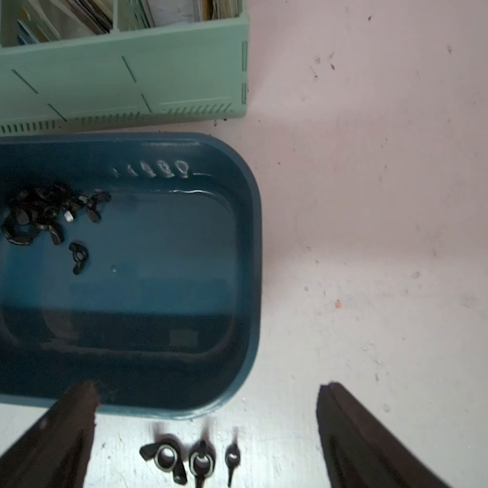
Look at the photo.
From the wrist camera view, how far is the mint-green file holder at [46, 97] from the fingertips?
248 mm.
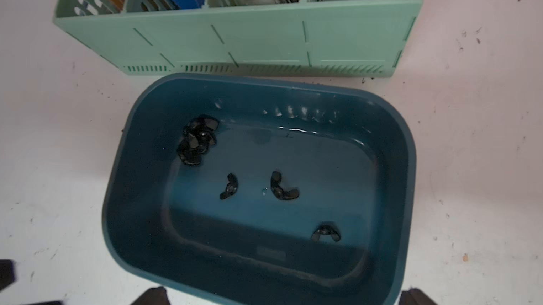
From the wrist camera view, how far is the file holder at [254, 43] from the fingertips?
211 mm.
